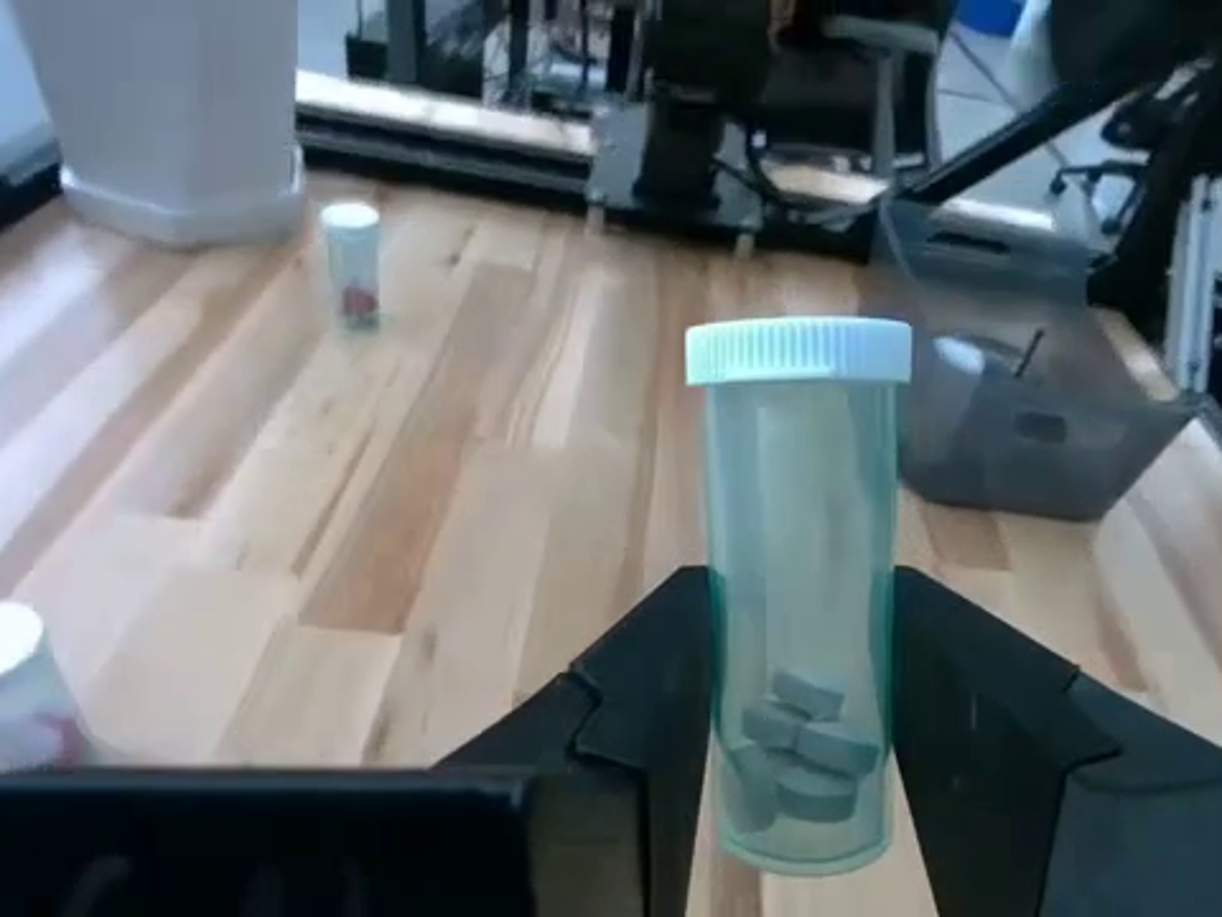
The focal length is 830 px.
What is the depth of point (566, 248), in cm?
56.8
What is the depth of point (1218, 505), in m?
0.48
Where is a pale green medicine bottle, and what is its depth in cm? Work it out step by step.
Position in the image: (798, 561)
Edges: (711, 596), (892, 596)
Size in pixels = 892 - 711 = 181 px
Real size ≈ 2.1 cm
Distance from the camera = focal length × real size / size in pixels = 830 × 2.1 / 181 = 9.6 cm
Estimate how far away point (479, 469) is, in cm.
38.7
